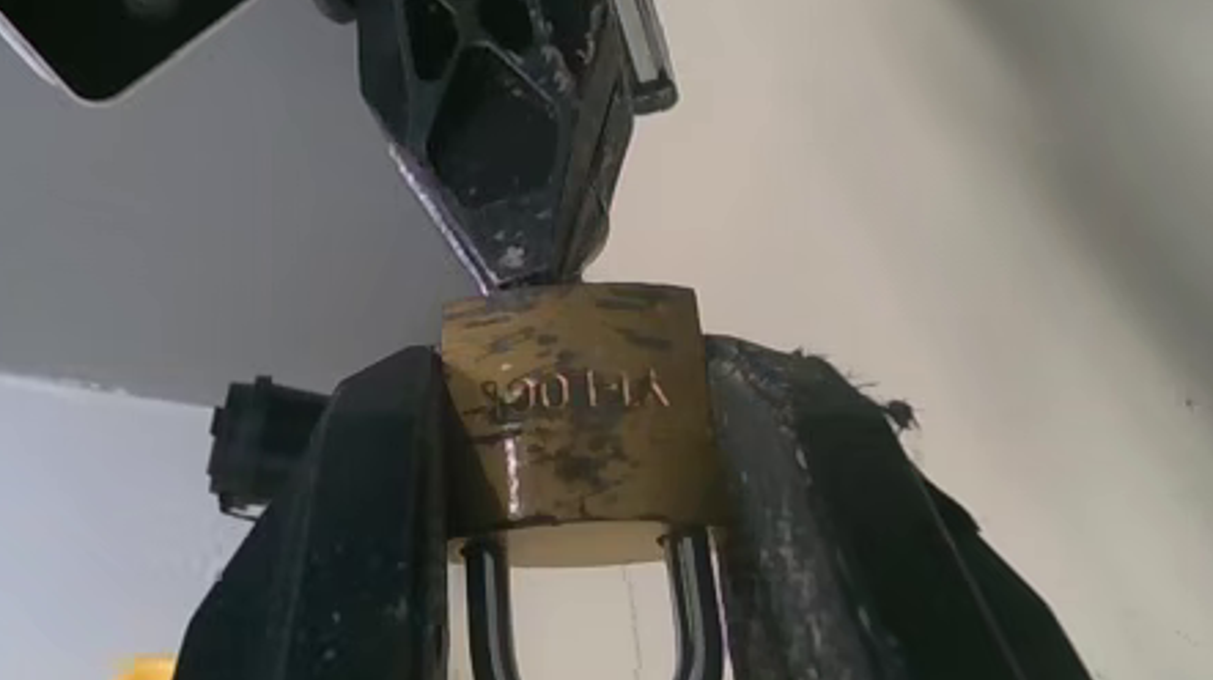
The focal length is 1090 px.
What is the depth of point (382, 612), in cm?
6.5
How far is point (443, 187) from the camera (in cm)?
11.1
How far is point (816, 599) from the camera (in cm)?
6.8
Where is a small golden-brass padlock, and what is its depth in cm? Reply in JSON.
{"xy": [580, 396], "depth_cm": 9.3}
